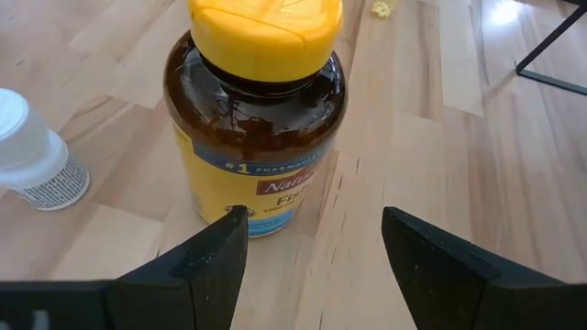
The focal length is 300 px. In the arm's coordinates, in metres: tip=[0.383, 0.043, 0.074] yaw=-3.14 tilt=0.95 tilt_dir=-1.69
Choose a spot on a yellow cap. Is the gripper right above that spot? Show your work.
Yellow cap: pixel (266, 39)
Where the gripper would land: (285, 272)
Gap right in the picture ≈ -0.027 m
Gap up in the picture ≈ 0.028 m
Picture right, in the arm's axes = (cos(yaw), sin(yaw)) = (cos(-3.14), sin(-3.14)) = (-1.000, -0.002)
Picture up, in the arm's axes = (-sin(yaw), cos(yaw)) = (0.002, -1.000)
Move = gap right × picture right + gap up × picture up = -0.027 × (-1.000, -0.002) + 0.028 × (0.002, -1.000) = (0.027, -0.028) m
New position = tip + move = (0.383, 0.043) + (0.027, -0.028) = (0.410, 0.015) m
Distance to move = √(0.027² + (-0.028)²) = 0.039 m
Lined up (within 0.02 m)? 0.039 ≥ 0.02, so no
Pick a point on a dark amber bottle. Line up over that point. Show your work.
Dark amber bottle: pixel (258, 115)
Where the gripper would land: (285, 272)
Gap right in the picture ≈ -0.027 m
Gap up in the picture ≈ 0.025 m
Picture right, in the arm's axes = (cos(yaw), sin(yaw)) = (cos(-3.14), sin(-3.14)) = (-1.000, -0.002)
Picture up, in the arm's axes = (-sin(yaw), cos(yaw)) = (0.002, -1.000)
Move = gap right × picture right + gap up × picture up = -0.027 × (-1.000, -0.002) + 0.025 × (0.002, -1.000) = (0.027, -0.025) m
New position = tip + move = (0.383, 0.043) + (0.027, -0.025) = (0.410, 0.018) m
Distance to move = √(0.027² + (-0.025)²) = 0.037 m
Lined up before the move (within 0.02 m)? 0.037 ≥ 0.02, so no
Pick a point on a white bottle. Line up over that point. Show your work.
White bottle: pixel (41, 173)
Where the gripper would land: (285, 272)
Gap right in the picture ≈ -0.131 m
Gap up in the picture ≈ 0.033 m
Picture right, in the arm's axes = (cos(yaw), sin(yaw)) = (cos(-3.14), sin(-3.14)) = (-1.000, -0.002)
Picture up, in the arm's axes = (-sin(yaw), cos(yaw)) = (0.002, -1.000)
Move = gap right × picture right + gap up × picture up = -0.131 × (-1.000, -0.002) + 0.033 × (0.002, -1.000) = (0.131, -0.033) m
New position = tip + move = (0.383, 0.043) + (0.131, -0.033) = (0.514, 0.010) m
Distance to move = √(0.131² + (-0.033)²) = 0.135 m
Lined up before the move (within 0.02 m)? 0.135 ≥ 0.02, so no
